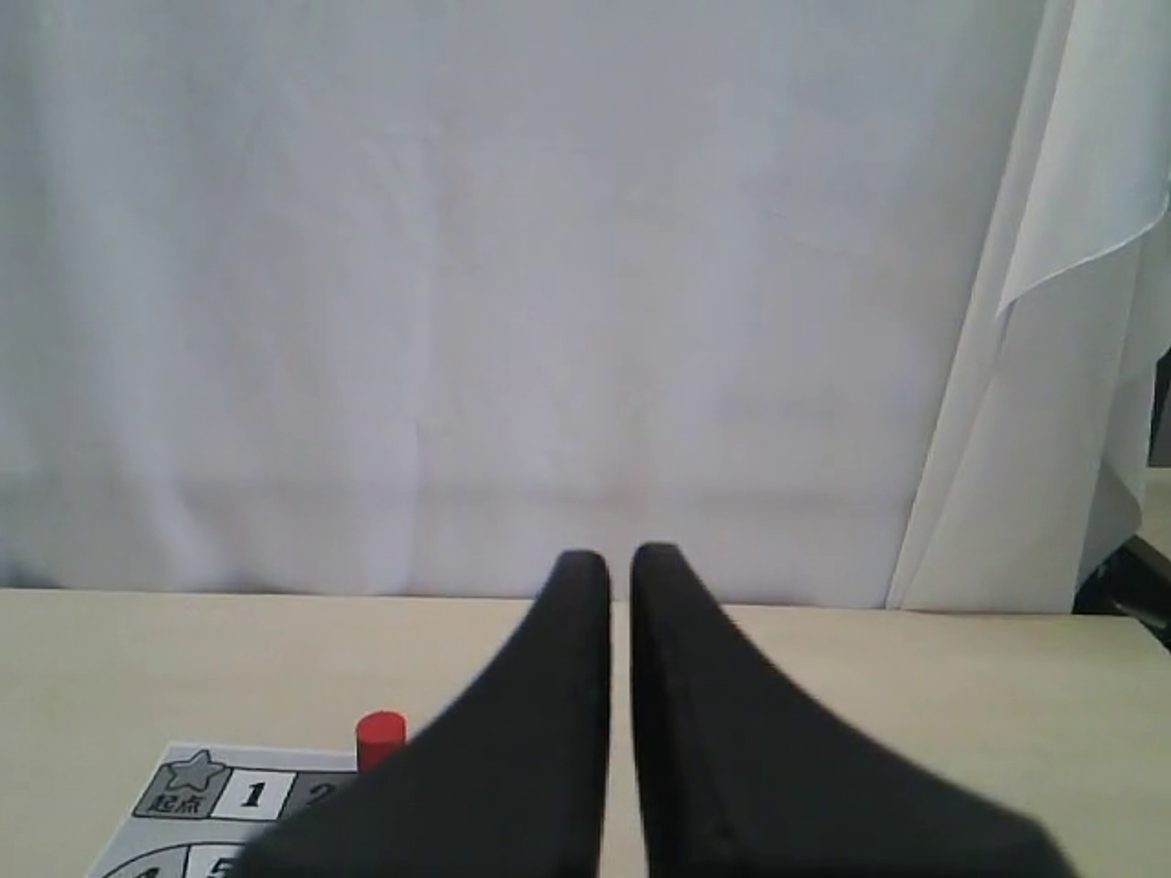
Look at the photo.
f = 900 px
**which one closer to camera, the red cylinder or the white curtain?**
The red cylinder.

